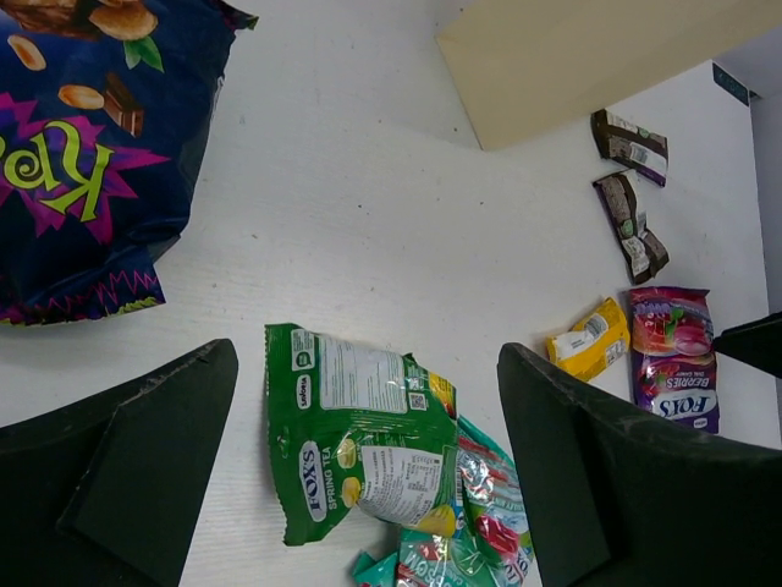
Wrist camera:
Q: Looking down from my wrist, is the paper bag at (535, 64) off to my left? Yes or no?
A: No
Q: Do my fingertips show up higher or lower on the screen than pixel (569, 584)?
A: Higher
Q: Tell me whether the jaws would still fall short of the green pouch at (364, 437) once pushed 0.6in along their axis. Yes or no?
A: Yes
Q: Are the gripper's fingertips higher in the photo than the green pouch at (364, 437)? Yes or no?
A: Yes
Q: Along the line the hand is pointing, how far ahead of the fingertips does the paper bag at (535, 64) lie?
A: 28.6cm
